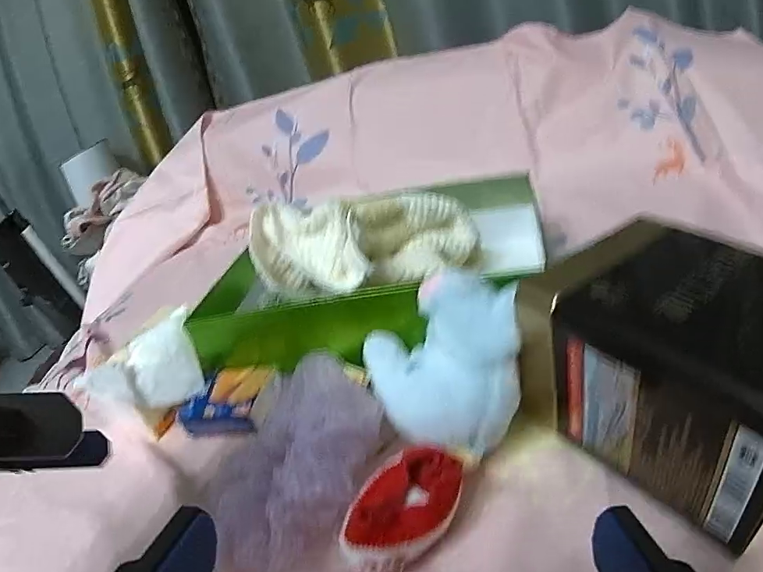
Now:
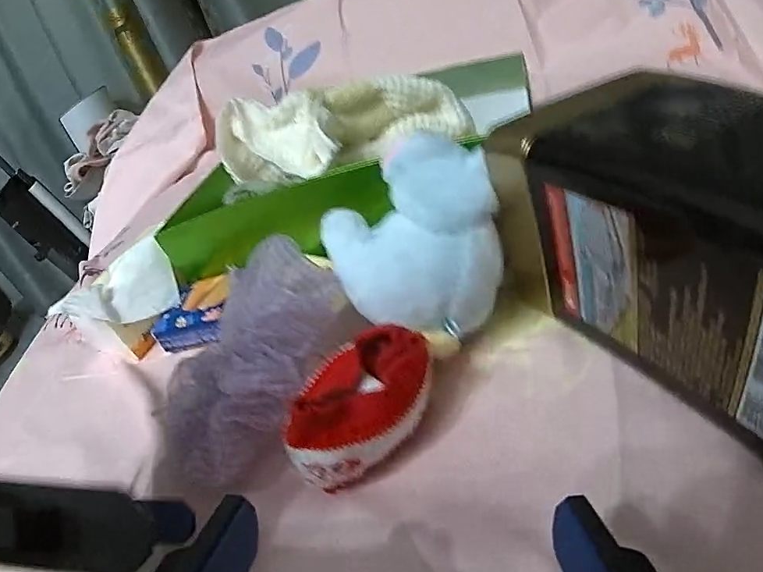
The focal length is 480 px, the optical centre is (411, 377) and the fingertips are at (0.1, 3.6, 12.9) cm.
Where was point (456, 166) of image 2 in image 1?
[485, 307]
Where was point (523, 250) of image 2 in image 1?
[537, 381]
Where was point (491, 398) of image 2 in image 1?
[506, 505]
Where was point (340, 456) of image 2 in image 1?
[391, 554]
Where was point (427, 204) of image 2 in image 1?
[466, 344]
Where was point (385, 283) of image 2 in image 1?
[427, 410]
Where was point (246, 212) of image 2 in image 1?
[276, 314]
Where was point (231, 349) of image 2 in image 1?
[283, 455]
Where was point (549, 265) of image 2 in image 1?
[560, 398]
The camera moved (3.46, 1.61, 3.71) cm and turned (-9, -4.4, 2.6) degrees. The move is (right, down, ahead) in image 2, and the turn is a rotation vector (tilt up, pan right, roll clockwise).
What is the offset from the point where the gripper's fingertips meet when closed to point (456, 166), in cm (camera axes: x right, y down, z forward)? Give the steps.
In image 1: (485, 307)
Lens distortion: significant, but it mostly cancels in the depth
Corrected for the turn = (485, 307) rotated by (9, 4.4, -2.6) degrees = (522, 221)
Disparity in x = 522 - 456 = 66 px
Pixels from centre = 522 - 411 = 111 px
Depth = (focal length * move right - pixels from centre * move ahead) / disparity = (480 * 3.46 - 111 * 3.71) / 66 = (1660.8 - 411.81) / 66 = 1248.99 / 66 = 18.9 cm
Right of the camera ~ 1.9 cm
Down from the camera ~ -8.9 cm
From the fingertips = (right, down, depth) - fingertips = (1.9, -8.9, 18.9) - (0.1, 3.6, 12.9) = (1.8, -12.5, 6.0) cm
Would the fingertips close on that exact spot? no
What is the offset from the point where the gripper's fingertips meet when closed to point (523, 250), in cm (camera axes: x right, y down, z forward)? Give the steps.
In image 1: (537, 381)
Lens distortion: small
Corrected for the turn = (537, 381) rotated by (9, 4.4, -2.6) degrees = (577, 297)
Disparity in x = 577 - 523 = 54 px
Pixels from centre = 577 - 411 = 166 px
Depth = (focal length * move right - pixels from centre * move ahead) / disparity = (480 * 3.46 - 166 * 3.71) / 54 = (1660.8 - 615.86) / 54 = 1044.94 / 54 = 19.4 cm
Right of the camera ~ 4.7 cm
Down from the camera ~ -5.4 cm
From the fingertips = (right, down, depth) - fingertips = (4.7, -5.4, 19.4) - (0.1, 3.6, 12.9) = (4.6, -9.0, 6.5) cm
Would the fingertips close on that exact spot? no
